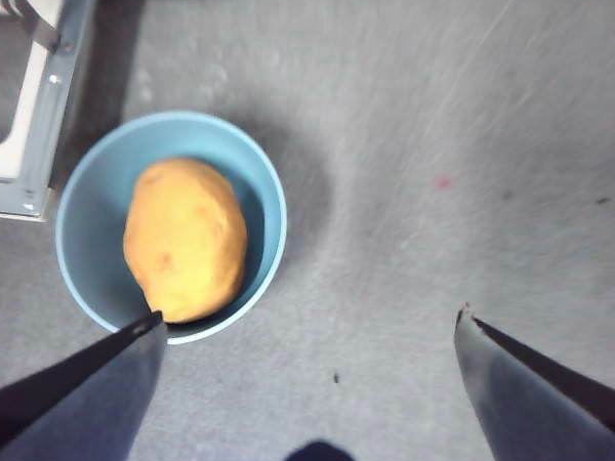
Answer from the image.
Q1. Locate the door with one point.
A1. I don't see the door anywhere in the frame.

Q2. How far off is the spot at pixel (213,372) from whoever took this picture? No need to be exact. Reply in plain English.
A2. The spot at pixel (213,372) appears at a camera distance of 28cm.

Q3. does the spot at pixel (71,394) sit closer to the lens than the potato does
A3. yes

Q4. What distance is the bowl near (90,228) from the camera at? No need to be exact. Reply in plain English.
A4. The estimated depth of the bowl near (90,228) from the camera is 26cm.

